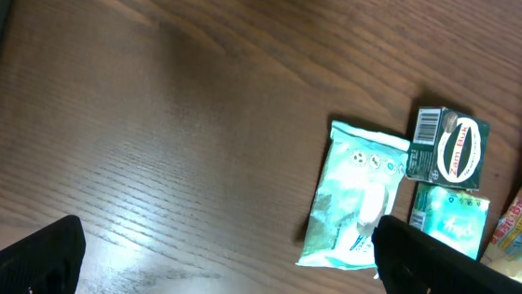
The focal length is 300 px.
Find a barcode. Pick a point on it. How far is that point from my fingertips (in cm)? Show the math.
Where the fingertips would meet: at (223, 234), depth ≈ 9.5 cm
Barcode: at (427, 122), depth ≈ 25.9 cm
Forward = object depth - fingertip depth = 25.9 - 9.5 = 16.4 cm
Right of the fingertips ≈ 17.5 cm
Down from the fingertips ≈ -3.7 cm
Total distance = √(forward² + right² + down²) = √(16.4² + 17.5² + (-3.7)²) = 24.3 cm
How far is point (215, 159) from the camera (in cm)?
25.8
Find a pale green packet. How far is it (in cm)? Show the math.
Location: (367, 157)
Opposite edges: (338, 267), (372, 131)
Size in the image = √((372 - 338)² + (267 - 131)²) = 140 px
Physical size ≈ 11.7 cm
Distance = focal length × physical size / size in the image = 300 × 11.7 / 140 = 25.1 cm
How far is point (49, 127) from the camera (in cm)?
24.1
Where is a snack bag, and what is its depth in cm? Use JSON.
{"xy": [450, 211], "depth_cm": 25.4}
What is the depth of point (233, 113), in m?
0.258
